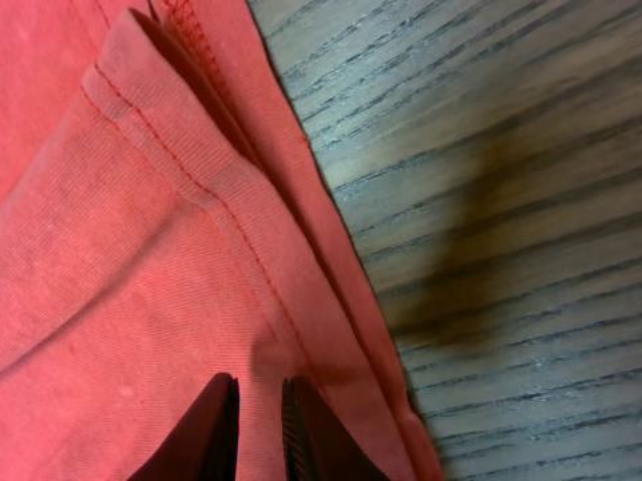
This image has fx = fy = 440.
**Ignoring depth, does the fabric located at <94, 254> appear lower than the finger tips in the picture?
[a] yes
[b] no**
[b] no

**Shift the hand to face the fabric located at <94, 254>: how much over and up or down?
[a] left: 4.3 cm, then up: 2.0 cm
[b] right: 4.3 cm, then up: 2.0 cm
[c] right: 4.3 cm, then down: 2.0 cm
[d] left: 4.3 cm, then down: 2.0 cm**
[a] left: 4.3 cm, then up: 2.0 cm

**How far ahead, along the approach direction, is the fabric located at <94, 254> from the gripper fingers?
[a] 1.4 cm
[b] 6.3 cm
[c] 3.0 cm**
[c] 3.0 cm

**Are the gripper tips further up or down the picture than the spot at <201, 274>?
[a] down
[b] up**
[a] down

